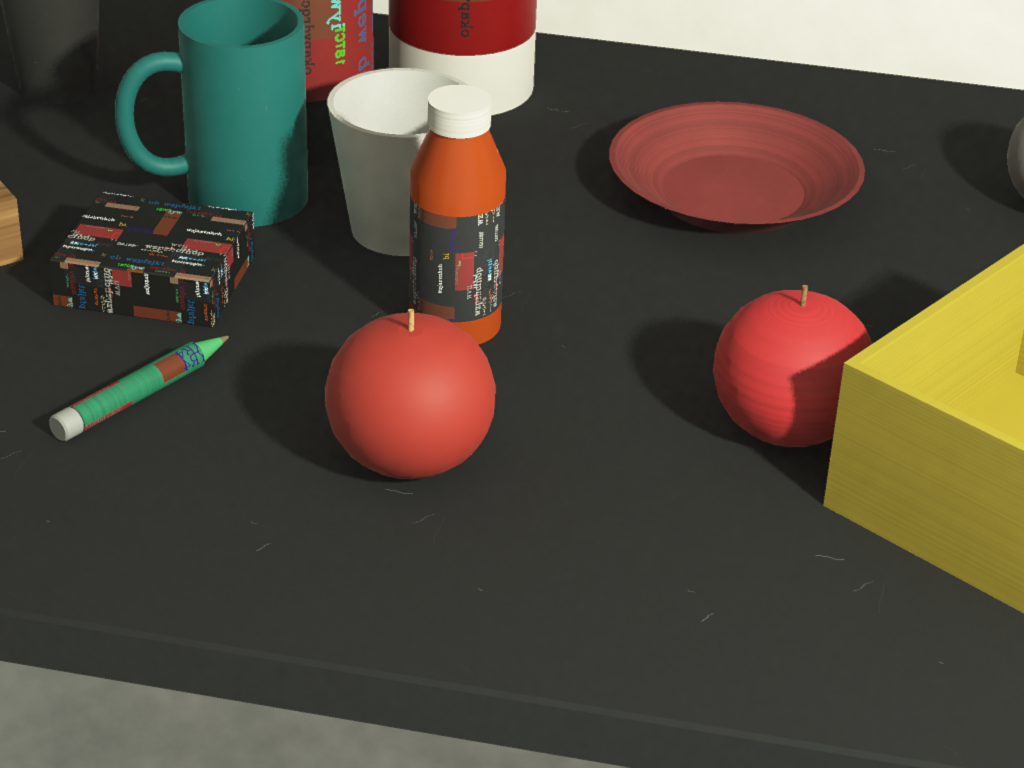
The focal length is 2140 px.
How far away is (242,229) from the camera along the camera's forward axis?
1095 millimetres

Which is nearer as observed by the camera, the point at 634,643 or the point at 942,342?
the point at 634,643

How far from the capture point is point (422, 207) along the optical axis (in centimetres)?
102.3

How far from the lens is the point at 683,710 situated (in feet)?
2.786

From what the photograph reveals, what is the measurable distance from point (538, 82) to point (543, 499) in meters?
0.419

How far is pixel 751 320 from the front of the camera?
97.2cm

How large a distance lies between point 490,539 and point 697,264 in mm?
262

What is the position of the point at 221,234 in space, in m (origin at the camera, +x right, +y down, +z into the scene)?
(-0.148, -0.076, 1.089)

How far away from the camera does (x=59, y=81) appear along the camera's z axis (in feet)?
4.107

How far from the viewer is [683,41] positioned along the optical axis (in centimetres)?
153.7

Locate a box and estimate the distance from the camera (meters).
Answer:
(153, 259), 1.067 meters

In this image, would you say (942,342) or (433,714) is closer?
(433,714)

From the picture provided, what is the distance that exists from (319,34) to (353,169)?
10.3 centimetres

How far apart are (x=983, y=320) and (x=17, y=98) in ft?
1.954

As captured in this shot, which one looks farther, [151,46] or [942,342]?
[151,46]

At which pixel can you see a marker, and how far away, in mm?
(132, 388), 1002 mm

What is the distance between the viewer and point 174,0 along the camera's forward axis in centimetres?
138.7

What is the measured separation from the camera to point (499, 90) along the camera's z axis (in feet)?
4.139

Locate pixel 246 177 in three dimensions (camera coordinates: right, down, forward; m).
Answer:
(-0.141, -0.110, 1.134)
